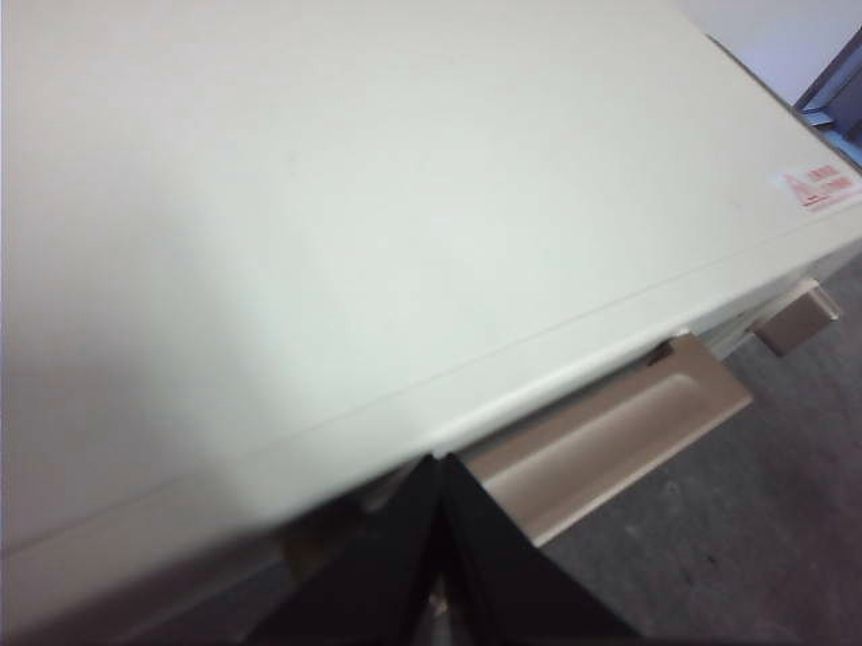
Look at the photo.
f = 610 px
The separation between the fingertips and the handle @ <606, 443> measures 4.8 cm.
